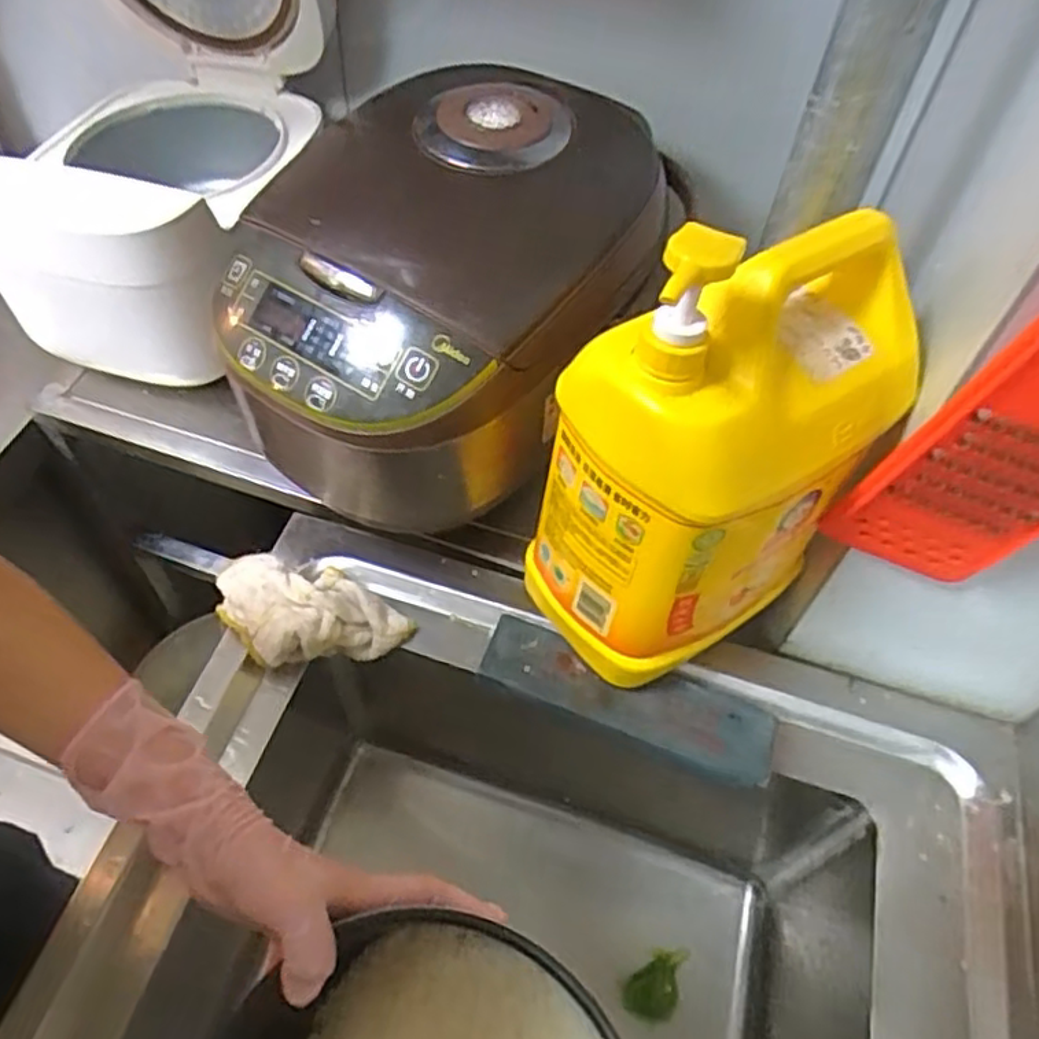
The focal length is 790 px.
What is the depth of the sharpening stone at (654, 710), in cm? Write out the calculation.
Endpoints: (491, 637), (772, 757)
Physical span: about 21.4 cm
Span in pixels = sqrt((772 - 491)^2 + (757 - 637)^2) = 306 px
Depth = focal length * physical span / span in pixels = 790 * 21.4 / 306 = 55.2 cm
